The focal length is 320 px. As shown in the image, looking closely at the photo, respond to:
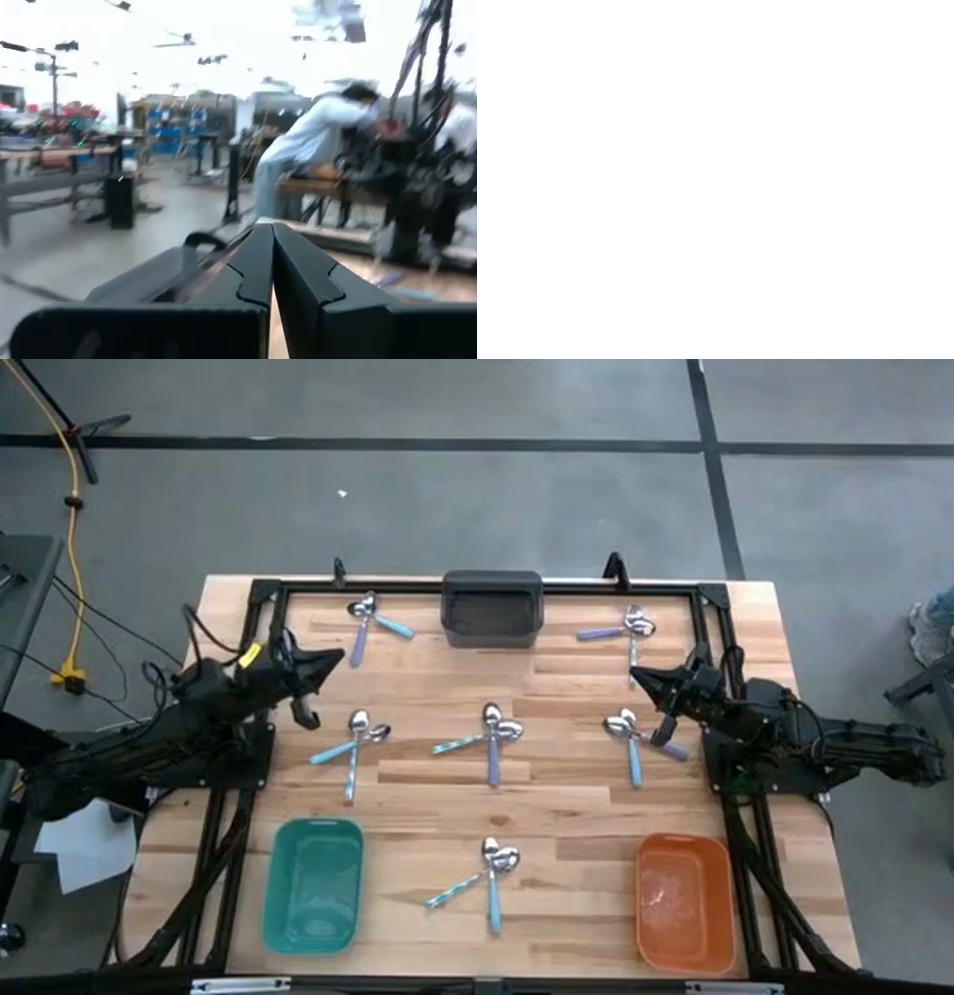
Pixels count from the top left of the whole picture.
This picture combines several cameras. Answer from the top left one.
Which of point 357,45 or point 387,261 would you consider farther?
point 357,45

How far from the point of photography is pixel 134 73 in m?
5.374

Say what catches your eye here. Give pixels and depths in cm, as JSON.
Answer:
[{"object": "person", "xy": [322, 131], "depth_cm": 198.3}]

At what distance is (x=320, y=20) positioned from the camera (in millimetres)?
4887

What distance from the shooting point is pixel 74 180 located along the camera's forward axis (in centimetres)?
357.9

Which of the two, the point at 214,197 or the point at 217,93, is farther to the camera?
the point at 217,93

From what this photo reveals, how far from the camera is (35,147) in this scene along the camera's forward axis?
326.5 centimetres

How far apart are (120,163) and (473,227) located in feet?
14.342

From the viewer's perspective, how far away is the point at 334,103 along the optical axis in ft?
6.461

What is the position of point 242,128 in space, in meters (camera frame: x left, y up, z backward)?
(-0.061, 0.848, -5.474)

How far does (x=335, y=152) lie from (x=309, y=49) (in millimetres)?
3566

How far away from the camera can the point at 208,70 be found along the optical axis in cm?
539.7

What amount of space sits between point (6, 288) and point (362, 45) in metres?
5.138

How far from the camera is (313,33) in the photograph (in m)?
4.934

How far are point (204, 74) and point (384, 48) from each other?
283.6 centimetres

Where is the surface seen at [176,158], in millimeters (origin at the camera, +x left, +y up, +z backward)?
(1118, 366, -5843)

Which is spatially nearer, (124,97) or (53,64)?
(53,64)

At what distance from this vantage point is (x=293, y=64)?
200.75 inches
